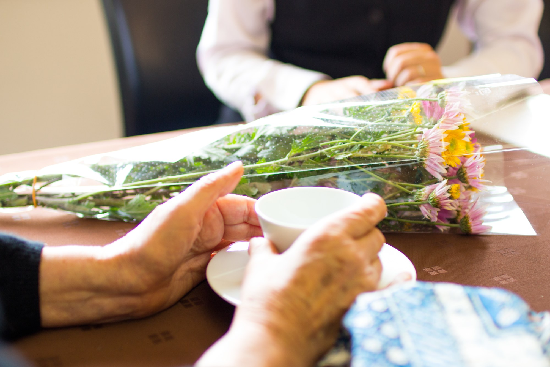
what's the real distance the point at (527, 267) to the white teacup @ (297, 211)
In centimeters, please.
18.6 cm
Tell me the distance from the camera to the white teacup @ (297, 211). In centimeters, please.
43.3 cm
The white saucer closer than the point at (32, 205)? (Y/N)
Y
From where this photo was taken, how far away is the point at (218, 217), in centimeters?
44.2 cm
depth of the point at (410, 146)
In centimeters, please.
46.5 cm
Let me know the depth of the point at (527, 267). In centimeters, please.
43.5 cm
